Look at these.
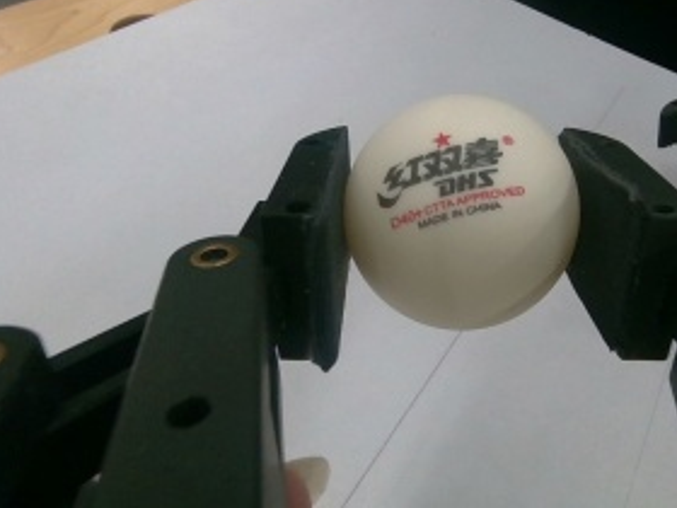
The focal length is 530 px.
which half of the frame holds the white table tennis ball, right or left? Right
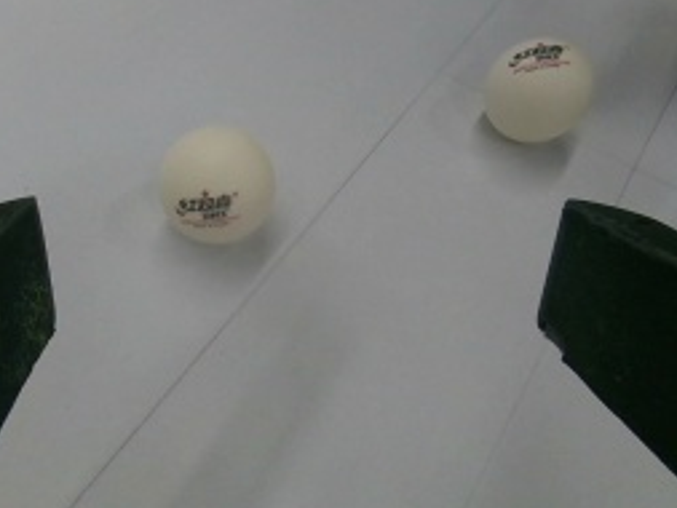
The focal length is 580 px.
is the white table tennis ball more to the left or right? Left
